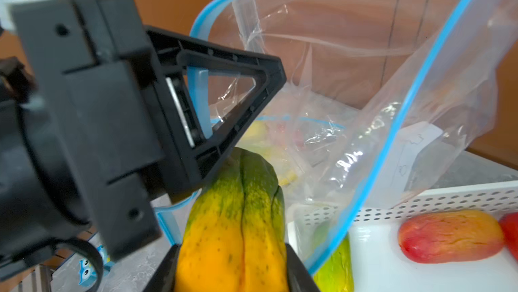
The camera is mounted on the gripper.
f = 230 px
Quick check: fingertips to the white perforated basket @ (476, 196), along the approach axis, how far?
The fingertips would come level with the white perforated basket @ (476, 196) after a forward move of 172 millimetres.
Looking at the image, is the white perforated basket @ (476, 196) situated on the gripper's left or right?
The side of the gripper that the white perforated basket @ (476, 196) is on is the right.
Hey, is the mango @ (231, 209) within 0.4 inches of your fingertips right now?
no
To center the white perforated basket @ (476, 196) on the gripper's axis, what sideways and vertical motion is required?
To center the white perforated basket @ (476, 196) on the tool axis, the gripper moves 325 millimetres to the right and 125 millimetres down.
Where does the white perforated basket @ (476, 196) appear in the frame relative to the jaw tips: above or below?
The white perforated basket @ (476, 196) appears above the jaw tips in the frame.
